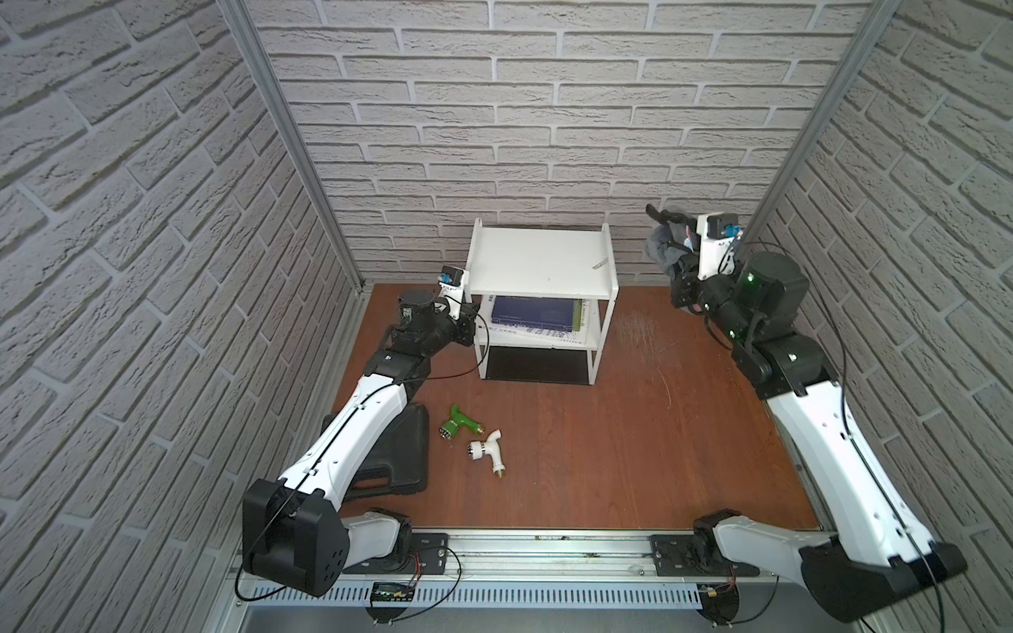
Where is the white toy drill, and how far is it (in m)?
(489, 446), 0.872 m
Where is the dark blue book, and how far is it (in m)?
(551, 313), 0.886 m
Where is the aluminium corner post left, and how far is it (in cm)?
(240, 15), 70.6 cm
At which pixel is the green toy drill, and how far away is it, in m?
(449, 429), 0.886 m
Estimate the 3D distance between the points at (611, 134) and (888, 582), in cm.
88.1
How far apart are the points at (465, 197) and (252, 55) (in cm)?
50.5
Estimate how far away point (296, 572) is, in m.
0.408
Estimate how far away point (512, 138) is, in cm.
90.8
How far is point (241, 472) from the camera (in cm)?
76.1
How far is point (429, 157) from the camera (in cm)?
94.3
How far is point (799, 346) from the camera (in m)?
0.458
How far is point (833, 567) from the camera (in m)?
0.412
